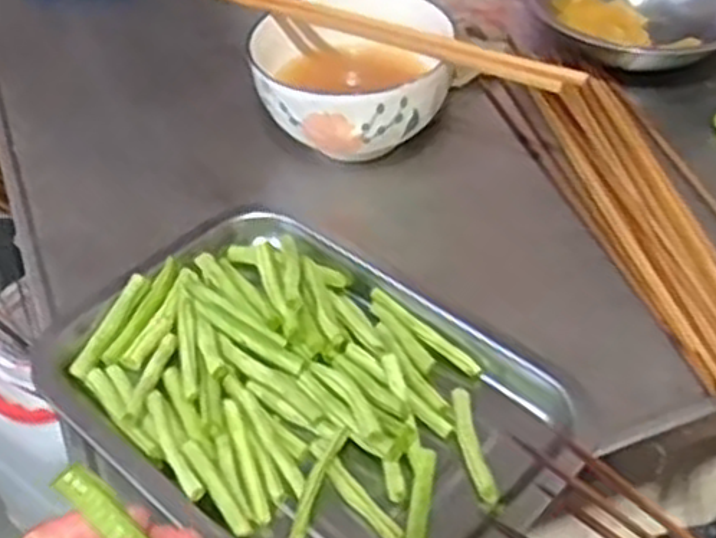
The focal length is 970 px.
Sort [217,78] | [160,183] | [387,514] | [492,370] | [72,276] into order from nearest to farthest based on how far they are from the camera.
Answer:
1. [387,514]
2. [492,370]
3. [72,276]
4. [160,183]
5. [217,78]

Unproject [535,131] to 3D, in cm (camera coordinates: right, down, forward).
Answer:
(12.0, -9.3, 65.9)

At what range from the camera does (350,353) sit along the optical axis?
19.64 inches

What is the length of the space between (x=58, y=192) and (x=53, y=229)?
35mm

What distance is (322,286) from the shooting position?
1.735 feet

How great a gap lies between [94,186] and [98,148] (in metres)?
0.04

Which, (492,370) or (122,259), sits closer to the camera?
(492,370)

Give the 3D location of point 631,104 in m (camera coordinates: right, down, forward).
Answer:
(0.190, -0.115, 0.679)

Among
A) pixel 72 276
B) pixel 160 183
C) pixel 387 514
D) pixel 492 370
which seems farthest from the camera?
pixel 160 183

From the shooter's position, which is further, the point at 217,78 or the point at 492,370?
the point at 217,78

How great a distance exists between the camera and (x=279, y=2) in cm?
62.5

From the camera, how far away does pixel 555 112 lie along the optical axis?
66.7 cm

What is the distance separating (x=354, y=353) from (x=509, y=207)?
0.17m

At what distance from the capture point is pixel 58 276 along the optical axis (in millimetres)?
562

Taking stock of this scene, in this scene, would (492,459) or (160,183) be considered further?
(160,183)

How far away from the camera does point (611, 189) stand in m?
0.60

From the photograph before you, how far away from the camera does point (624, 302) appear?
0.54m

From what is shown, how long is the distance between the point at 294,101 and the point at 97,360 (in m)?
0.19

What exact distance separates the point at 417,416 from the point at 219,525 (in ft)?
0.37

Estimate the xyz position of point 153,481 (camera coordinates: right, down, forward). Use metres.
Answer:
(-0.093, 0.096, 0.440)

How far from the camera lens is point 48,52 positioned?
74.7 cm

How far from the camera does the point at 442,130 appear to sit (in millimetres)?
666

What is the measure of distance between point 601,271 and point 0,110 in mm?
437
